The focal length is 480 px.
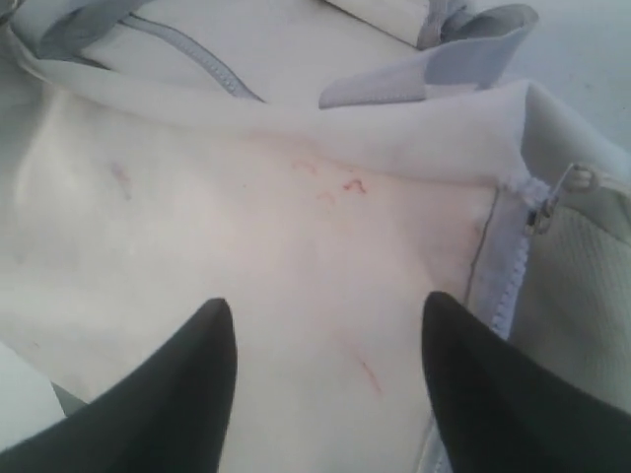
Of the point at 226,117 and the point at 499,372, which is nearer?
the point at 499,372

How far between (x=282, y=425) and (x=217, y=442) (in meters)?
0.090

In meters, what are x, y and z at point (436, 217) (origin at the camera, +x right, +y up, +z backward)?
(0.038, 0.000, -0.152)

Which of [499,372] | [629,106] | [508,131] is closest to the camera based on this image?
[499,372]

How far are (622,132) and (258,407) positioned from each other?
22.6 centimetres

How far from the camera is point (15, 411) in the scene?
45.1cm

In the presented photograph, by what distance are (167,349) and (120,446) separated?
0.031 metres

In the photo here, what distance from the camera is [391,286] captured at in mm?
164

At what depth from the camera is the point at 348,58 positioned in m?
0.286

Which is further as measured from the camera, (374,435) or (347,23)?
(347,23)

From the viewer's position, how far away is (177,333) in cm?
10.0

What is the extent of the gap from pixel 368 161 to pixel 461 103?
0.111 ft

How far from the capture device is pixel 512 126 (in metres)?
0.135

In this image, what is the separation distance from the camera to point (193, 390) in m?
0.089

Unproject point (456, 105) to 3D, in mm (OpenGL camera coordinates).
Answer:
(41, 32, -140)

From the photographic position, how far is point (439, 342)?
103 mm

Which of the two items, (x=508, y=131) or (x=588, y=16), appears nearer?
(x=508, y=131)

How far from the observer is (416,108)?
148mm

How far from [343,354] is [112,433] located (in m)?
0.114

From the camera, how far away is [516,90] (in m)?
0.140

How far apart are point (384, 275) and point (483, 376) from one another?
0.279 ft

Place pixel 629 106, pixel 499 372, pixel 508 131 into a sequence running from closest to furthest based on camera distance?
1. pixel 499 372
2. pixel 508 131
3. pixel 629 106

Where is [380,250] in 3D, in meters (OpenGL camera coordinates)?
(0.022, -0.012, -0.165)
